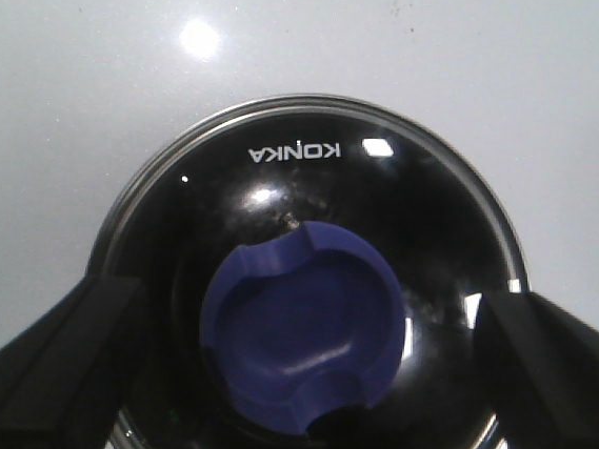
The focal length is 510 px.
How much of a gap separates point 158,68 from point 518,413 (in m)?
0.276

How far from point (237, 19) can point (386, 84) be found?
0.098 m

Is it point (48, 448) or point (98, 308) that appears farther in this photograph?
point (98, 308)

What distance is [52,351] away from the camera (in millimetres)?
86

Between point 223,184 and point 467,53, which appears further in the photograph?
point 467,53

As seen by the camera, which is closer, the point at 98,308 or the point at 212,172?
the point at 98,308

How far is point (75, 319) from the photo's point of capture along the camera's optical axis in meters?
0.094

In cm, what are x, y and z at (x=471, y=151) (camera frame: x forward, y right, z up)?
(29.2, 9.8, 4.2)

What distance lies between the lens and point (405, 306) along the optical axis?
195 millimetres

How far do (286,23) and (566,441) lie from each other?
28.0 centimetres

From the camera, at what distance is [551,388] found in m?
0.080

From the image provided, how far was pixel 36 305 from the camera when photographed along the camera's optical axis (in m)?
0.295

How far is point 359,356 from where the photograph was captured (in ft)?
0.504

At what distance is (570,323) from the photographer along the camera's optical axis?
90mm

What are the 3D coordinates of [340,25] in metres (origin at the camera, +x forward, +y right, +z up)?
(0.303, 0.024, 0.119)

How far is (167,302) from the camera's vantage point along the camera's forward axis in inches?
7.97

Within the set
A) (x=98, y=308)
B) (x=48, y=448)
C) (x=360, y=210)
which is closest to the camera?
(x=48, y=448)

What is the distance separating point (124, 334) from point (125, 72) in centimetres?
24.5

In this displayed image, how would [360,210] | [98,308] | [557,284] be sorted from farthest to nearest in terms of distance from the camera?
1. [557,284]
2. [360,210]
3. [98,308]

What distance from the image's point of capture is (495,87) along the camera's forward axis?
29.6 cm

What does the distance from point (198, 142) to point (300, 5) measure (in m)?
0.145

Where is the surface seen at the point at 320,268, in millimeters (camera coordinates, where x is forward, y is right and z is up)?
(156, 6, -13)

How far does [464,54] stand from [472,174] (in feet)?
0.422
